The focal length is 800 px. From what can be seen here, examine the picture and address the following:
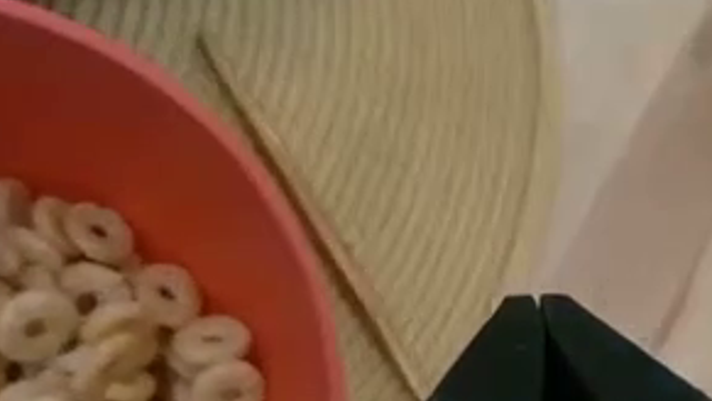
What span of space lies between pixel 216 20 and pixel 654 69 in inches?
6.27

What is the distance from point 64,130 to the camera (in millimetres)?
160

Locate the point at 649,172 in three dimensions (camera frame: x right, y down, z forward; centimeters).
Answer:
(10.6, -1.0, 27.5)

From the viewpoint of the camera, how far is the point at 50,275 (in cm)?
16.1

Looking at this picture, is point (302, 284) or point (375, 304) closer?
point (302, 284)

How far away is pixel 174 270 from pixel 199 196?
0.020 meters

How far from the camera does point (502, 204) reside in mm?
251

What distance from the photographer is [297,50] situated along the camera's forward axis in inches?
9.22

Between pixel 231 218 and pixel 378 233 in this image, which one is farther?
pixel 378 233

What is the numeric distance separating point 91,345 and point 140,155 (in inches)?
1.48

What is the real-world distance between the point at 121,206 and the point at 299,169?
66mm

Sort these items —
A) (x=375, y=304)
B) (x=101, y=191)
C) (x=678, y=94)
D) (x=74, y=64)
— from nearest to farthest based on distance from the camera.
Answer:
1. (x=74, y=64)
2. (x=101, y=191)
3. (x=375, y=304)
4. (x=678, y=94)

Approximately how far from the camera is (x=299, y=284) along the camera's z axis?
0.154 metres

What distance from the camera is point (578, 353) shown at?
0.083m

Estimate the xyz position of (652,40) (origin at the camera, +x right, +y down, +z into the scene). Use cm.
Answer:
(11.1, -6.0, 28.6)

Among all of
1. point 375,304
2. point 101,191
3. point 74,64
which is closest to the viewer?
point 74,64

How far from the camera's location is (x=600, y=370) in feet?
0.256

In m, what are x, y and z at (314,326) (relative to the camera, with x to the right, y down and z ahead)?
(-0.007, 0.024, 0.154)

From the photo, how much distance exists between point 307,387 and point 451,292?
93 mm

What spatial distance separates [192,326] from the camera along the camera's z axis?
0.545 feet

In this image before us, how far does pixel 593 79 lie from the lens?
27.3 centimetres

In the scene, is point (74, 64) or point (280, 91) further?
point (280, 91)
